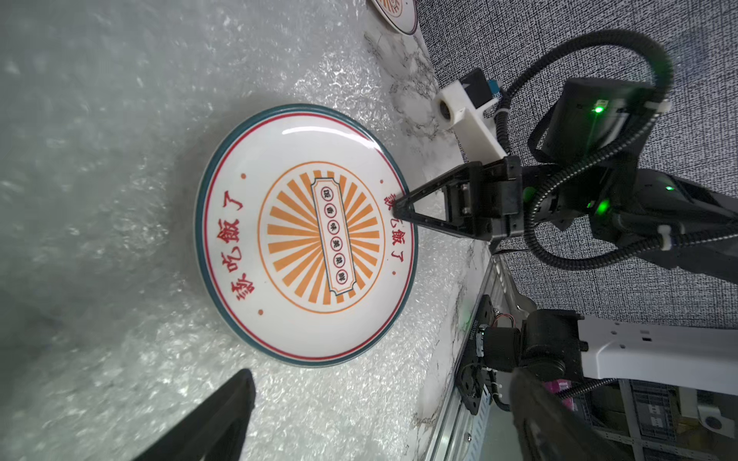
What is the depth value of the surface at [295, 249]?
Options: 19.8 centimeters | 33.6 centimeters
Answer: 19.8 centimeters
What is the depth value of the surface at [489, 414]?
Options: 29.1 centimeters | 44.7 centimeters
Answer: 44.7 centimeters
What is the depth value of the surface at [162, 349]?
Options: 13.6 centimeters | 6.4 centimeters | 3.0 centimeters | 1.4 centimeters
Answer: 13.6 centimeters
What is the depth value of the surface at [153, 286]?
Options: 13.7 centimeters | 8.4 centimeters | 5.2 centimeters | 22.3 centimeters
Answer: 13.7 centimeters
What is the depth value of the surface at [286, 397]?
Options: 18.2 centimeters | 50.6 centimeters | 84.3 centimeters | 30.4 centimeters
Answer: 18.2 centimeters
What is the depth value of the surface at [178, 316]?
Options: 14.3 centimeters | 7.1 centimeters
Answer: 14.3 centimeters
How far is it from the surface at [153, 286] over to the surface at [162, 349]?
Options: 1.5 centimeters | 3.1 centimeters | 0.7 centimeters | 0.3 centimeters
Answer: 3.1 centimeters
